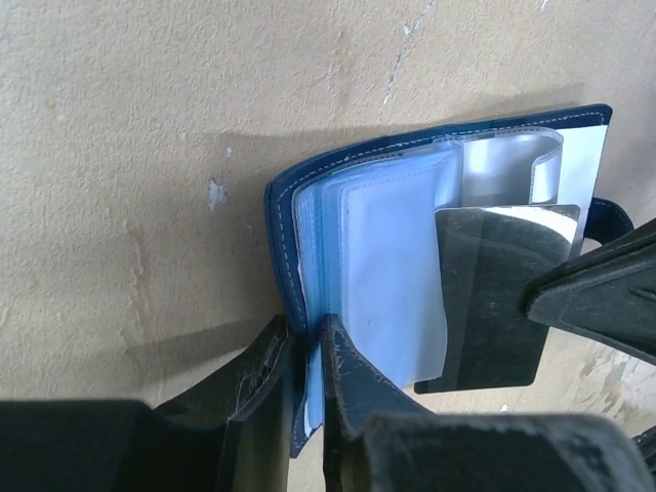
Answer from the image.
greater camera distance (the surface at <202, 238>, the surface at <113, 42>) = surface at <202, 238>
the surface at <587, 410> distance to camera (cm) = 30.9
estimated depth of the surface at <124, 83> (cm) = 10.5
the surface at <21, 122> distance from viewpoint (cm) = 9.8
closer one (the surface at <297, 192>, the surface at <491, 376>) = surface at <297, 192>
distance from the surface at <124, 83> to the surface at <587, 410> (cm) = 34.7
